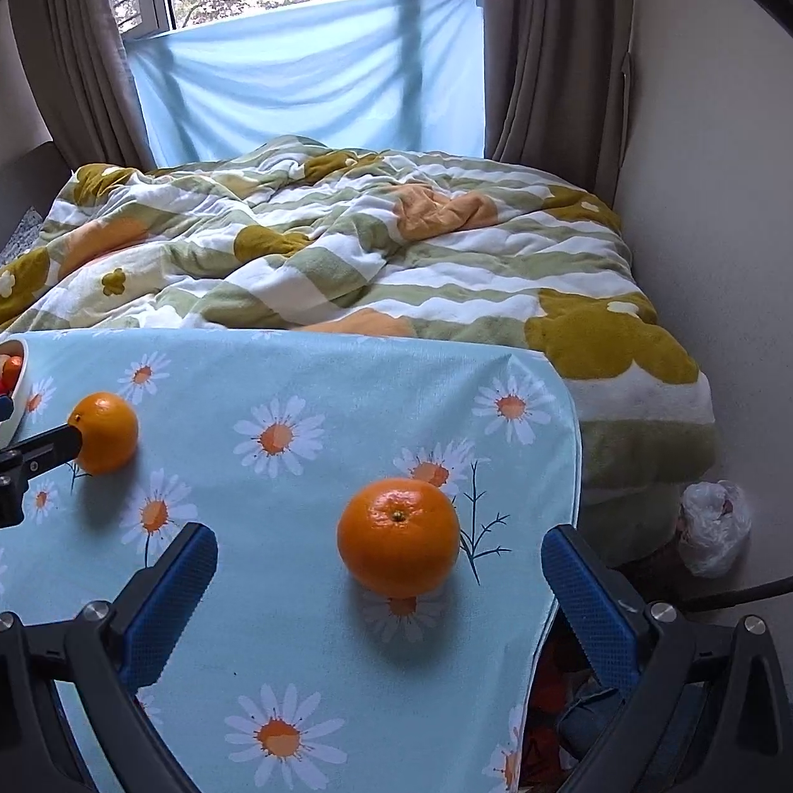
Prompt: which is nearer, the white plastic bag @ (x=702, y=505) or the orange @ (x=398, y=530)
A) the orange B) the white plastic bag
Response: A

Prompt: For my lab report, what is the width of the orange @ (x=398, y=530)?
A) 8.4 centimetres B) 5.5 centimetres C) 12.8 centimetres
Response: B

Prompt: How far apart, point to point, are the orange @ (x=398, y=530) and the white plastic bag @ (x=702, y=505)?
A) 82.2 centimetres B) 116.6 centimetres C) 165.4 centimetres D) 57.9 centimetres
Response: D

